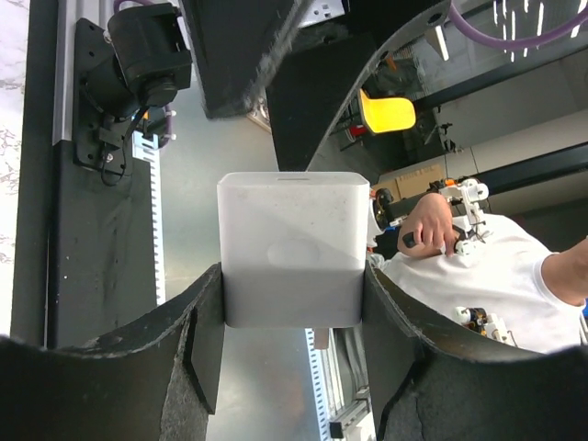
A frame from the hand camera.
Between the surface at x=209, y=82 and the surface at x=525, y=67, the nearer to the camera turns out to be the surface at x=209, y=82.
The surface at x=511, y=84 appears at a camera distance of 3694 mm.
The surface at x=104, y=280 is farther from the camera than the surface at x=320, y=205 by 267 mm.
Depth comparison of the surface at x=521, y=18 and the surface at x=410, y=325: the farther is the surface at x=521, y=18.
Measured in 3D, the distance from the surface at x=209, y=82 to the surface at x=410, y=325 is 83 mm.
